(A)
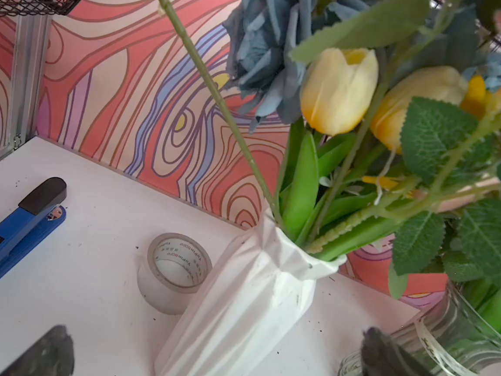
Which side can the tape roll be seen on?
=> left
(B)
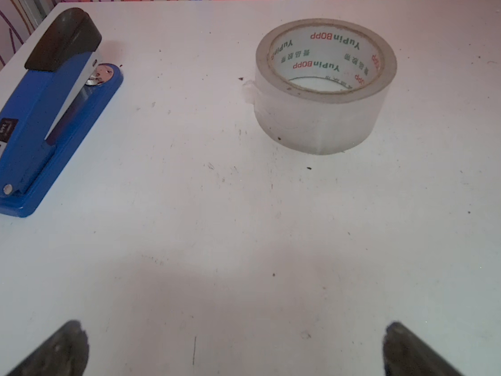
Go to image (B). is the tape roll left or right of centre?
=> right
